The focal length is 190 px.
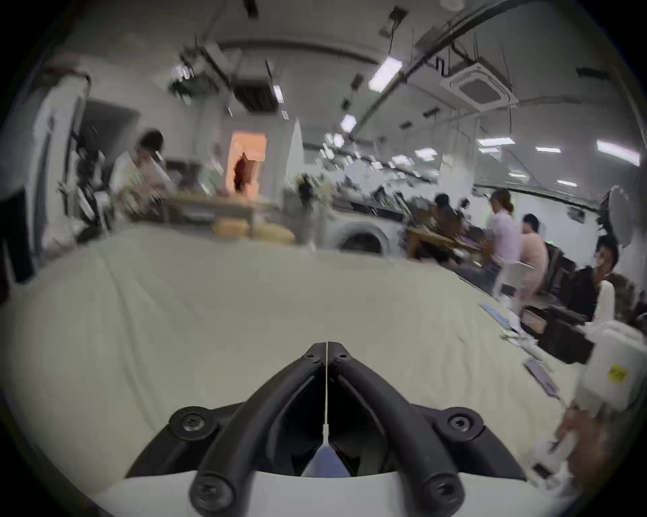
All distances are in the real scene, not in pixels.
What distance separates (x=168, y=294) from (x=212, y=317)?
15.2 centimetres

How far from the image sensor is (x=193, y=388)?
196mm

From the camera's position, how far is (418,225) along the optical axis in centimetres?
159.6

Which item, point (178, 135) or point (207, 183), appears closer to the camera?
point (207, 183)

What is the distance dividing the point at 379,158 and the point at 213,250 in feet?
26.481

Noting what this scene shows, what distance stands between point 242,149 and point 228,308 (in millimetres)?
6364

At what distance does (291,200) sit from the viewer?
598.0cm

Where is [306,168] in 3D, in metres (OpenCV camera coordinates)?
(-0.653, -3.412, 6.680)

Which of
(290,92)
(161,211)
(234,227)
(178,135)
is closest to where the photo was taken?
(161,211)

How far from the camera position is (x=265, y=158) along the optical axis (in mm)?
5336

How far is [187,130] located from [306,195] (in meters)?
4.249

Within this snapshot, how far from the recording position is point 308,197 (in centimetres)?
574.1

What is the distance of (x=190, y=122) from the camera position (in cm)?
369.3

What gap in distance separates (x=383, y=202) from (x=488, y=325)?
135.5 cm

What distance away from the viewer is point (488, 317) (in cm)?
54.9

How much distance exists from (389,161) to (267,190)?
517.3cm

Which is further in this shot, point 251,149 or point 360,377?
point 251,149

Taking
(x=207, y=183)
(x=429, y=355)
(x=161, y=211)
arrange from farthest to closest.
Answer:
(x=161, y=211) > (x=207, y=183) > (x=429, y=355)

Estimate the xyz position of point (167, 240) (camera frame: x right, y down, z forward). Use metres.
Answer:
(-0.693, -0.083, 0.665)

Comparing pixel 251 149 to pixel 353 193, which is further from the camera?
pixel 251 149

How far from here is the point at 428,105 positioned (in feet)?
15.870

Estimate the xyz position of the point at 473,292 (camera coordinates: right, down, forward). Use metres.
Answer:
(0.770, 0.173, 0.787)

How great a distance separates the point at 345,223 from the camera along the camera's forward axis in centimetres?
130.3
